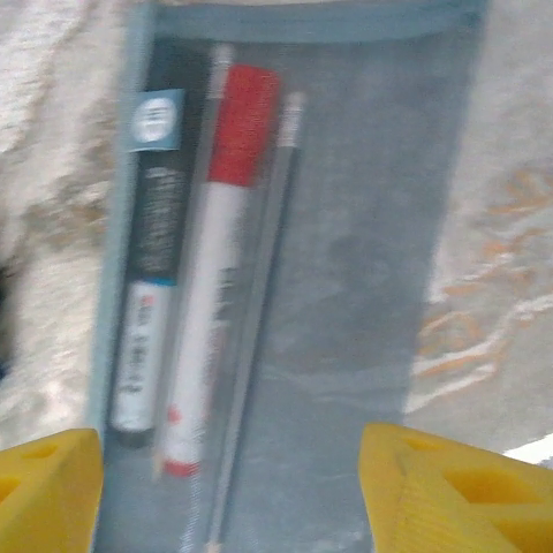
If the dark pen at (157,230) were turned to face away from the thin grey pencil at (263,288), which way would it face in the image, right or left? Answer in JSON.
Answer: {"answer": "left"}
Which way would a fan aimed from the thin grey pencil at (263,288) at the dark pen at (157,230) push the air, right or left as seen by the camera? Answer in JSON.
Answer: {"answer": "left"}
